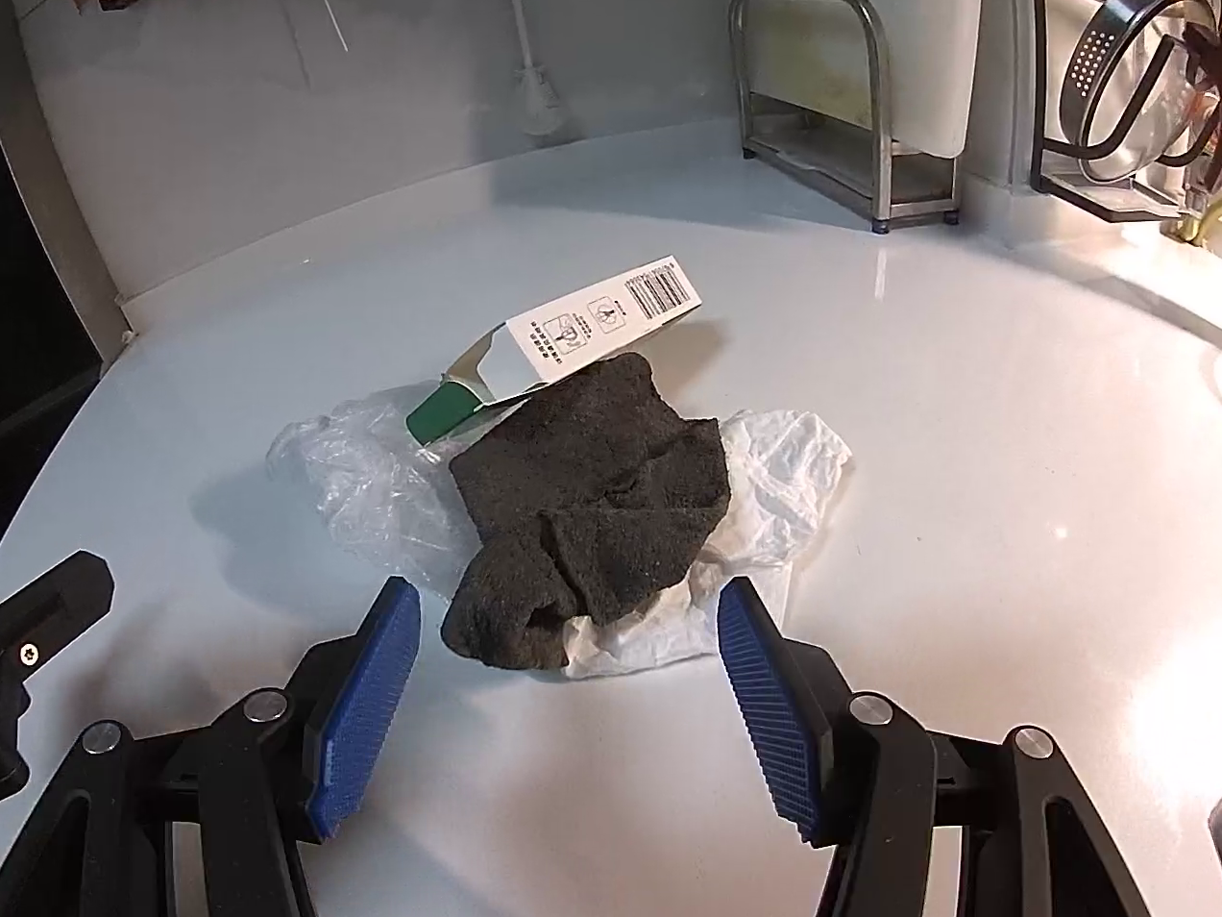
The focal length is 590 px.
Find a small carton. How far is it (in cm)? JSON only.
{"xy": [594, 327], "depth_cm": 20.2}
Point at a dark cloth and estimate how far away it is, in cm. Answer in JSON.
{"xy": [602, 501], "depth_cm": 17.8}
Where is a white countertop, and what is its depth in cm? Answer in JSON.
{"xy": [998, 471], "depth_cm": 18.5}
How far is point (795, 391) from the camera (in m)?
0.240
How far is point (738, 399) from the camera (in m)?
0.243
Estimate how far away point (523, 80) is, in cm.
43.9
